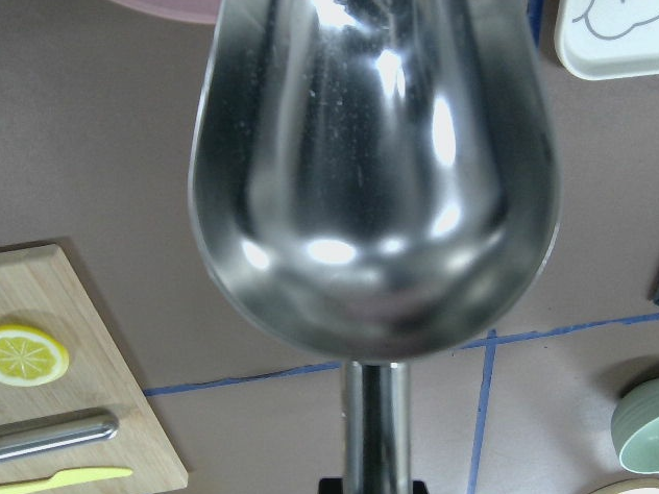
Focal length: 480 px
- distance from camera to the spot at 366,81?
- About 102 mm from the camera.
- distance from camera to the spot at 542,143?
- About 120 mm from the camera.
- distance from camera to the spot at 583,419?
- About 565 mm from the camera.
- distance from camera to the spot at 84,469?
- About 489 mm from the camera.
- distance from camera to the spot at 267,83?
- About 106 mm from the camera.
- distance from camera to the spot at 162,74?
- About 290 mm from the camera.
